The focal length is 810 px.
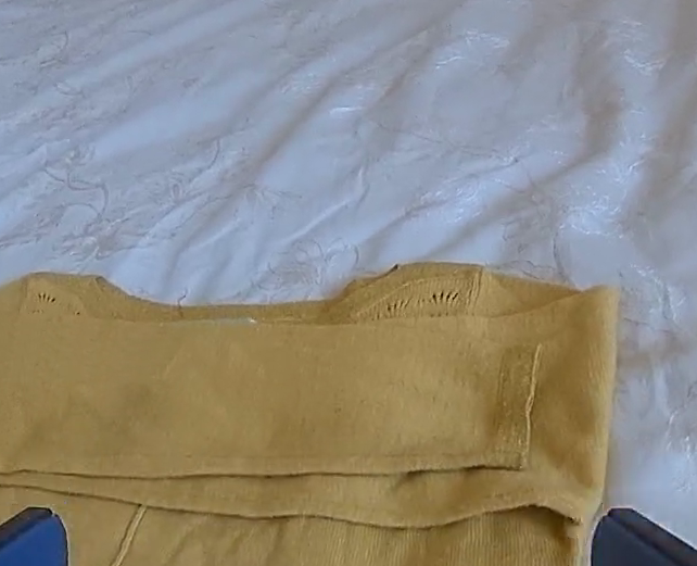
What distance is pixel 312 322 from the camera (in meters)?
0.436

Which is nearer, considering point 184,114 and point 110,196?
point 110,196

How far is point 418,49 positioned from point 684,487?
0.521 meters

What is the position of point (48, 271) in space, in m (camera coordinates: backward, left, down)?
(-0.529, 0.206, -0.010)

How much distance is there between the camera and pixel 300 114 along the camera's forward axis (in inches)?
25.55

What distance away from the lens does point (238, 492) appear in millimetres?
349

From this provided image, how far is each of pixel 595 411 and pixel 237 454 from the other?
16.3cm

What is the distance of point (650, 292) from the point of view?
397mm

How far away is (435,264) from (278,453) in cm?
14.3

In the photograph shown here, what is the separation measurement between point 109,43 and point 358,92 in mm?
400

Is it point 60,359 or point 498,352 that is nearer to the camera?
point 498,352

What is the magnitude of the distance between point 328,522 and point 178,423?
0.102 m

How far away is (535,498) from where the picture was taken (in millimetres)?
307

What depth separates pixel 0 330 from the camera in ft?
1.559

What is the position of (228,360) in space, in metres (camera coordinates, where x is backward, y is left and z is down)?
(-0.416, 0.062, 0.040)

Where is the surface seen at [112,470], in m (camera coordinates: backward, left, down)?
(-0.369, 0.113, 0.089)

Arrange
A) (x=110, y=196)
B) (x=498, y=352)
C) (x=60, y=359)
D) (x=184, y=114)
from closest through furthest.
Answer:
(x=498, y=352) → (x=60, y=359) → (x=110, y=196) → (x=184, y=114)

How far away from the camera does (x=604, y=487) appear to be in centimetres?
31.3

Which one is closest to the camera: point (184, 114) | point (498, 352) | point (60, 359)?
point (498, 352)

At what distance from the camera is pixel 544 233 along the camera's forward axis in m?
0.456

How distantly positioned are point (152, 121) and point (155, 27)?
0.280 metres

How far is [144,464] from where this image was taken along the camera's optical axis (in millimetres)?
369
